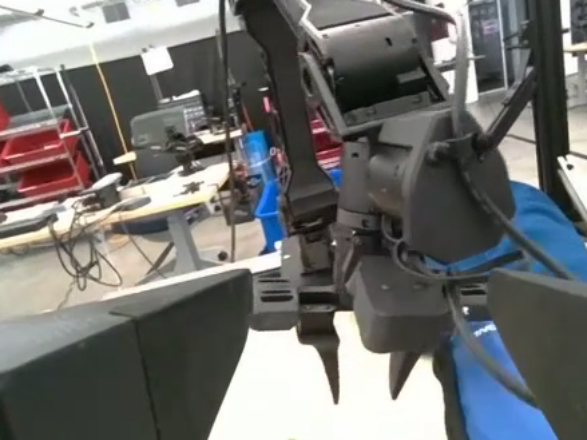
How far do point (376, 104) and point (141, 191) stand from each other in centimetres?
201.8

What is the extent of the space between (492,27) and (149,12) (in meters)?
3.39

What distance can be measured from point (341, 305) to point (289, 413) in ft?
0.54

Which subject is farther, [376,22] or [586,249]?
[586,249]

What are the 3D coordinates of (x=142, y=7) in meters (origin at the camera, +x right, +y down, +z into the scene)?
(-1.446, -2.056, 4.299)

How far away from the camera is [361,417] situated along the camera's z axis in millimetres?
381

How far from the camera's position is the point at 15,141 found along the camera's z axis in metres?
3.96

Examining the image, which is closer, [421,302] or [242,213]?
[421,302]

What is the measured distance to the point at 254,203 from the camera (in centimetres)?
219.3

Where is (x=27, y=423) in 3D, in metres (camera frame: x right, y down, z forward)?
(-0.027, 0.021, 0.047)

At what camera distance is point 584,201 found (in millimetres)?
553

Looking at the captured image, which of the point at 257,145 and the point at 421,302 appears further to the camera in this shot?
the point at 257,145

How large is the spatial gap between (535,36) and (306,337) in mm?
504

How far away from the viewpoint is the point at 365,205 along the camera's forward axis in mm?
269

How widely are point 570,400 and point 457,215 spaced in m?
0.14

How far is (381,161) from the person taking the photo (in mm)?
231

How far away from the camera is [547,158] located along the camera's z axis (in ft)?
1.94

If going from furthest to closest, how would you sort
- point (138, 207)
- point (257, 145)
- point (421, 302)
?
point (257, 145), point (138, 207), point (421, 302)

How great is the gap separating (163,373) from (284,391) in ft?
1.33

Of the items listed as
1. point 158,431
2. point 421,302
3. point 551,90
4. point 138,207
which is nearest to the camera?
point 158,431

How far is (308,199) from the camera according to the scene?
0.57m

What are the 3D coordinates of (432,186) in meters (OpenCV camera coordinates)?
(0.068, -0.016, 0.205)

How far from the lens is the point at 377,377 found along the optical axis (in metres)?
0.42
